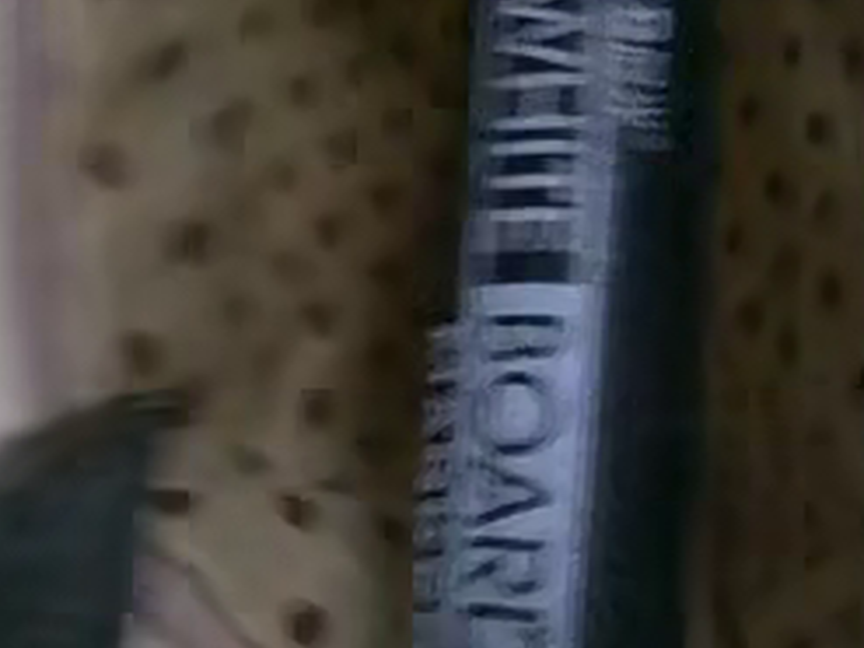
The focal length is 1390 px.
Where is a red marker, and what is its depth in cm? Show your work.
Position in the image: (554, 366)
Edge pixels: (460, 288), (705, 301)
Size in pixels = √((705 − 460)² + (301 − 288)²) = 245 px
Physical size ≈ 2.1 cm
Distance from the camera = focal length × physical size ÷ size in pixels = 1390 × 2.1 ÷ 245 = 11.9 cm
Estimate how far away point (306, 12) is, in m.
0.145
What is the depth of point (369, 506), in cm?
13.7
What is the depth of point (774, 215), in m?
0.137
